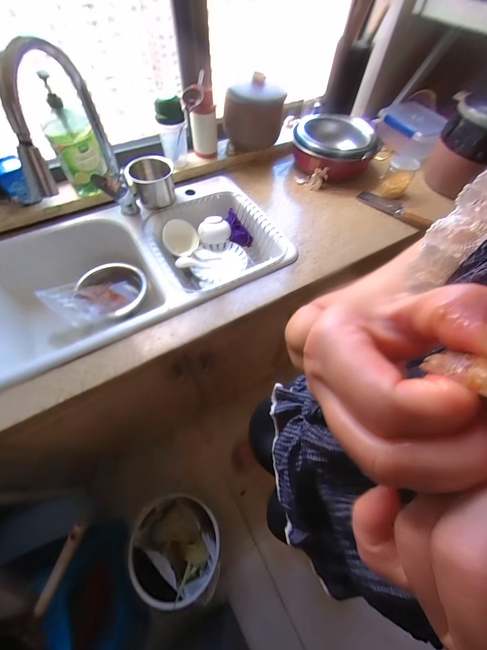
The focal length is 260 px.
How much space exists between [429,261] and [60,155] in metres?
0.909

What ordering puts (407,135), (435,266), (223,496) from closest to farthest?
(435,266) → (407,135) → (223,496)

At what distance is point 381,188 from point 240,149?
53.6 centimetres

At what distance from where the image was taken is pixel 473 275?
0.176m

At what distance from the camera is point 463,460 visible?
0.074 meters

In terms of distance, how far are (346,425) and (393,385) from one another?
0.076 ft

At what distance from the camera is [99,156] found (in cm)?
72.7

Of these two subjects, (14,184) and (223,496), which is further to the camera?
(223,496)

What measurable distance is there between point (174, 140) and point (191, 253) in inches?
15.45

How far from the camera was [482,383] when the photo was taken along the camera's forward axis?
0.245 ft

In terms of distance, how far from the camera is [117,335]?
0.597 metres

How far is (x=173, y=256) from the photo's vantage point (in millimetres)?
833

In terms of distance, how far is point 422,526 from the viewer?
82 millimetres

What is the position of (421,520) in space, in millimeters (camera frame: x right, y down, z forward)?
(57, 63, 83)

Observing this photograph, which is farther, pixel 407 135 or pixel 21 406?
pixel 407 135

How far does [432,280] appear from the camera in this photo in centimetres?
20.1

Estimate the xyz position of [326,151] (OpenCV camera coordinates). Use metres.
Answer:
(0.281, -0.584, 0.863)

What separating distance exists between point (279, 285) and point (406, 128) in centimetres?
92.7

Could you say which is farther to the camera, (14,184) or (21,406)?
(14,184)

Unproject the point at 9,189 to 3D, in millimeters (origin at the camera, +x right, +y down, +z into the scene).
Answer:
(-640, -370, 701)

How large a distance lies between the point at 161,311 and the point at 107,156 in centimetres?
43.5

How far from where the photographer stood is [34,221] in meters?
0.763

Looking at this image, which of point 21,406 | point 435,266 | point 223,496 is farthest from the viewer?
point 223,496
